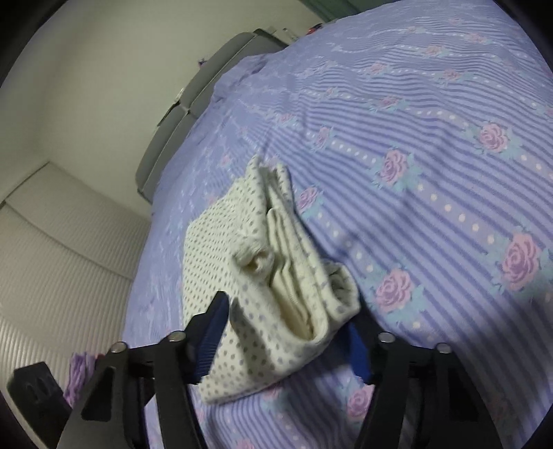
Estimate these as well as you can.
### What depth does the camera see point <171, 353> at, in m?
0.061

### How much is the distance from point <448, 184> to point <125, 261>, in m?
2.156

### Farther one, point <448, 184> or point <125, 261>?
point <125, 261>

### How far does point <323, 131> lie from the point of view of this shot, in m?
0.169

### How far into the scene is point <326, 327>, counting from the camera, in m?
0.083

